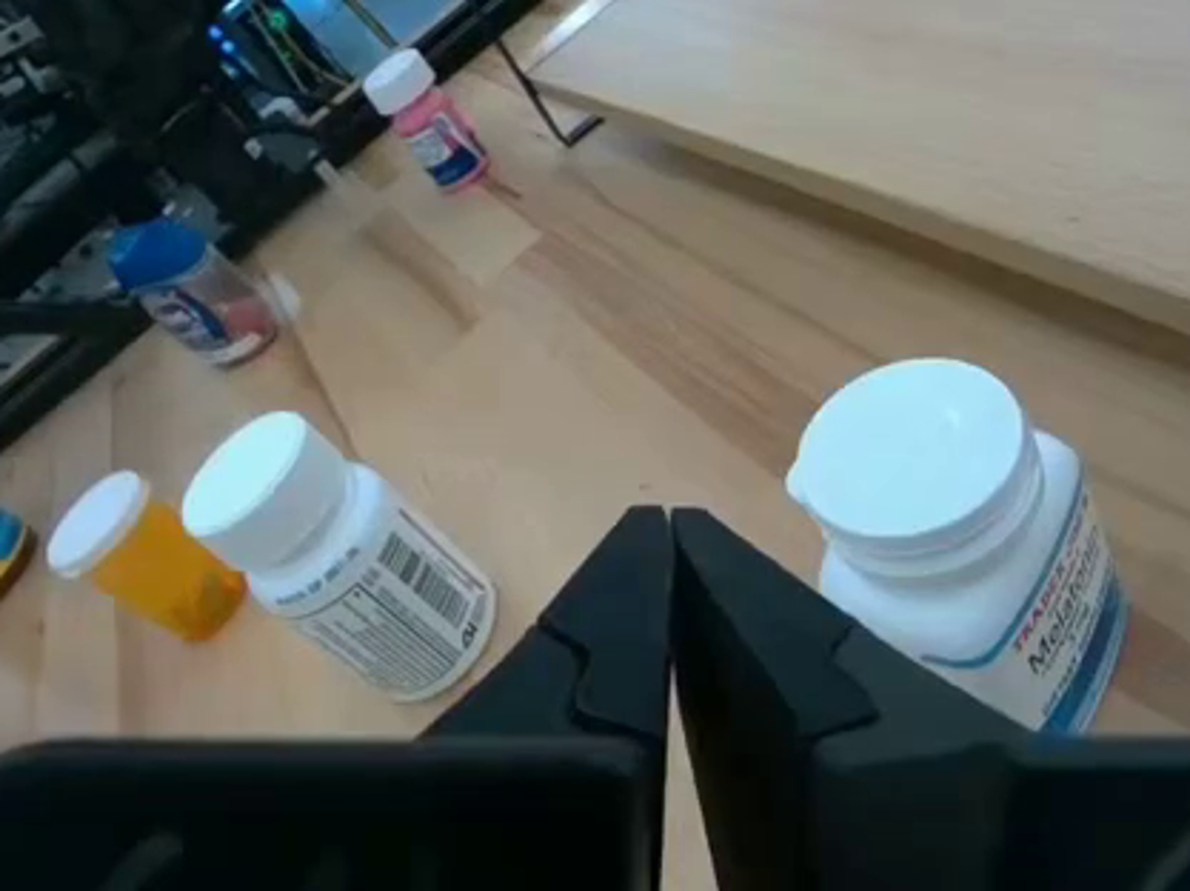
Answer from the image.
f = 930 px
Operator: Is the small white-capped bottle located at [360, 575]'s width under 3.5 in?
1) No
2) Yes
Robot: 2) Yes
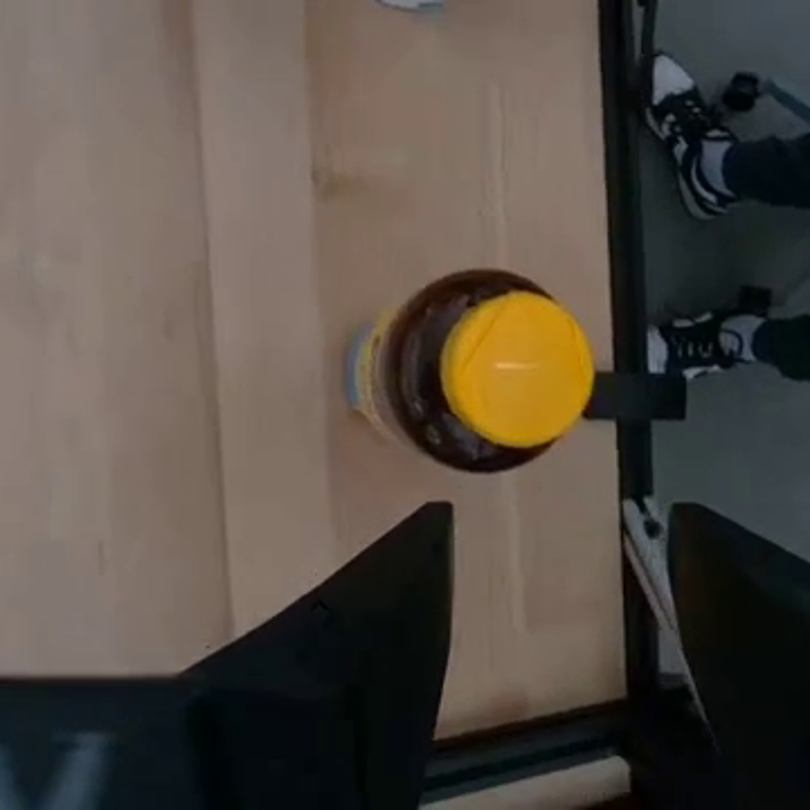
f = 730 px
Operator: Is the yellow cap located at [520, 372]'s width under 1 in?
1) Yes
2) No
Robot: 2) No
